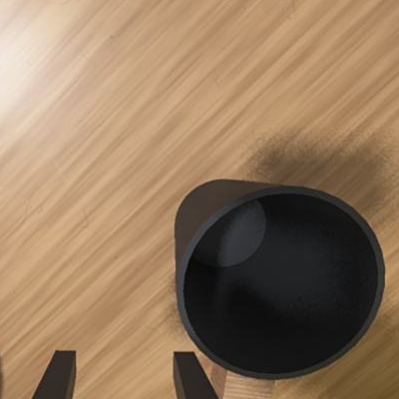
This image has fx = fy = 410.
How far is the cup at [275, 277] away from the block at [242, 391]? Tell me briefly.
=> Best guess: 8.0 cm.
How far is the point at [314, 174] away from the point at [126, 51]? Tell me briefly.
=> Best guess: 14.0 cm.
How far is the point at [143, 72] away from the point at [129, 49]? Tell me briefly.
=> Best guess: 1.6 cm.
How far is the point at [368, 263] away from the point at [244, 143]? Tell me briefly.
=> Best guess: 10.6 cm.
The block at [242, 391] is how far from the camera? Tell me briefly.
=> Maybe 26.9 cm.
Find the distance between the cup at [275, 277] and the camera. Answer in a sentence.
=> I'd say 25.1 cm.
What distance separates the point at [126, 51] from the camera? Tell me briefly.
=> Roughly 24.1 cm.
